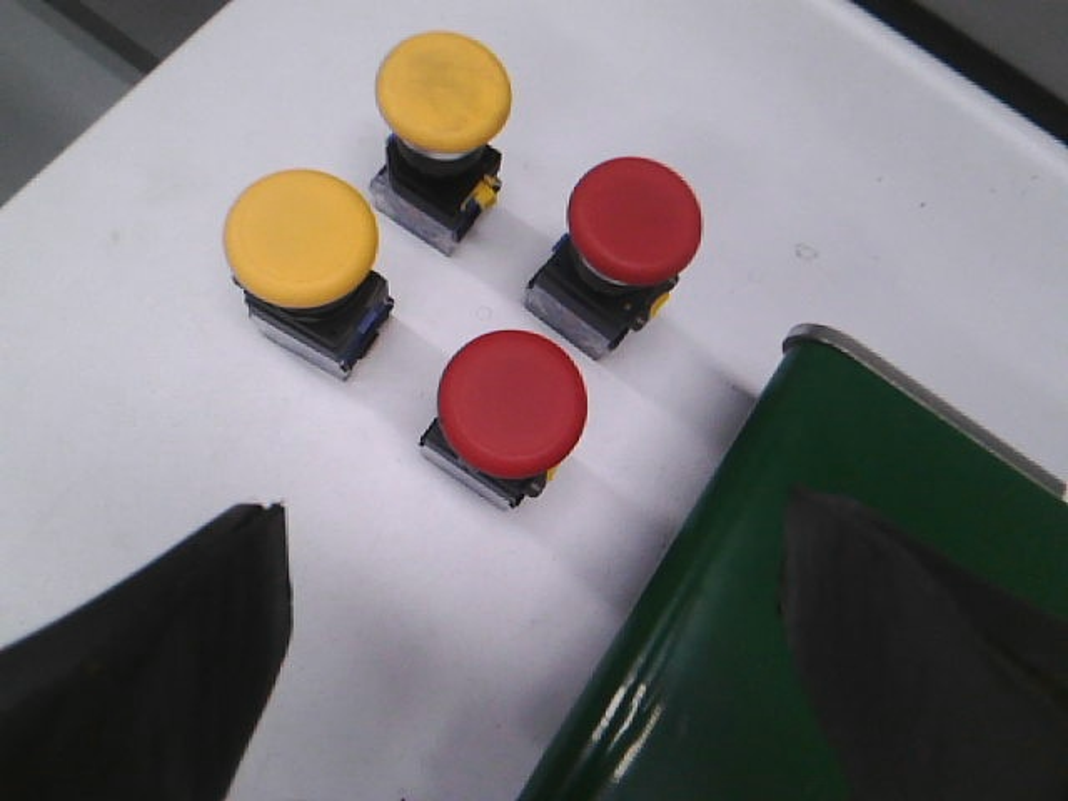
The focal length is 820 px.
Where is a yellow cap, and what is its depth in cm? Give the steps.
Position in the image: (443, 87)
Endpoints: (376, 92), (509, 92)
Apparent size = 509 - 376 = 133 px
Real size: about 3.7 cm
Distance = focal length * real size / apparent size = 820 * 3.7 / 133 = 22.8 cm
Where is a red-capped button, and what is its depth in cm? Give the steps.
Position in the image: (509, 391)
Endpoints: (459, 351), (564, 456)
Apparent size = sqrt((564 - 459)^2 + (456 - 351)^2) = 148 px
Real size: about 3.8 cm
Distance = focal length * real size / apparent size = 820 * 3.8 / 148 = 21.1 cm
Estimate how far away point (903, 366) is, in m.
0.310
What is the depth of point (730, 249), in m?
0.313
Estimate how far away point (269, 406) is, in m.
0.272
